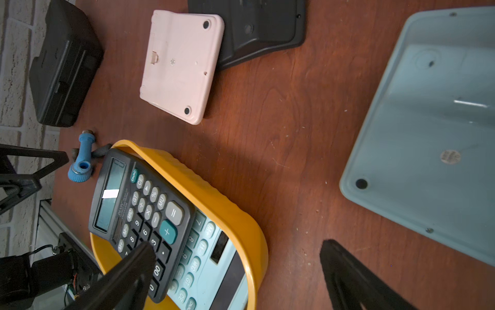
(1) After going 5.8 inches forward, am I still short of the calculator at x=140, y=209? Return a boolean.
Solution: False
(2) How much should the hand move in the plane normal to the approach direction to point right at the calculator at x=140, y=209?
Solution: It's 4.7 inches left and 2.4 inches down.
